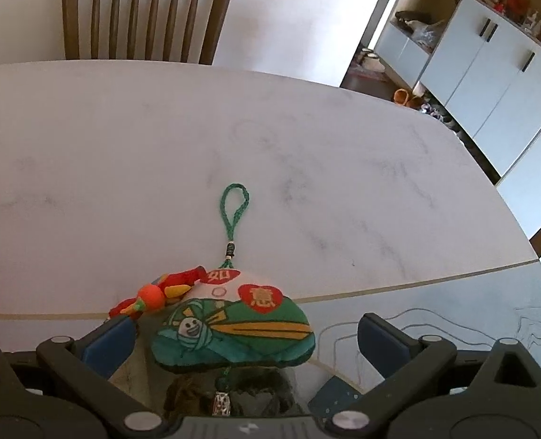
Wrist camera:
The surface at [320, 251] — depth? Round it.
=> 10 in
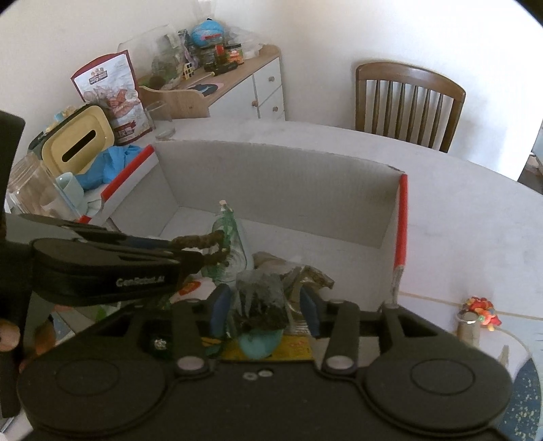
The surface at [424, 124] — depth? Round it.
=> 32 in
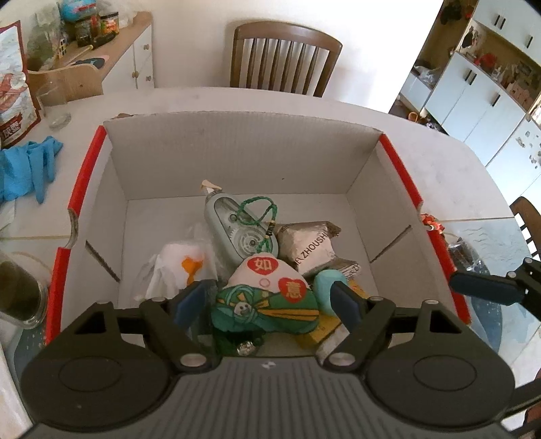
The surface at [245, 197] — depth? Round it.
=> 11 in
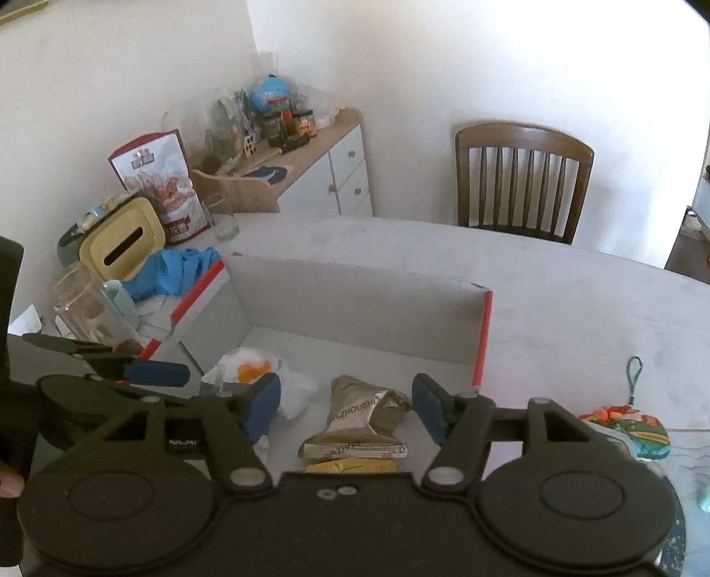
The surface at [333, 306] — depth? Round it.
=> 13 in
